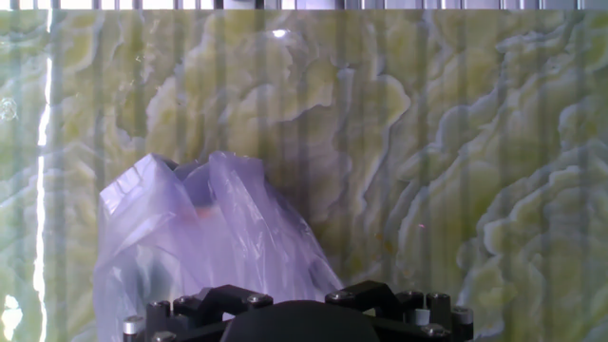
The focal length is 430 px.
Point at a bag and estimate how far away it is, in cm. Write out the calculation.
Pixel: (201, 229)
Endpoints: (99, 255), (298, 214)
Size in the image = √((298 − 99)² + (255 − 214)²) = 203 px
Actual size ≈ 16.1 cm
Distance = focal length × actual size / size in the image = 430 × 16.1 / 203 = 34.1 cm
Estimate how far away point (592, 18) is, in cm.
43.4
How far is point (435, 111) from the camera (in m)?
0.431
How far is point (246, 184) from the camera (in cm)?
33.6
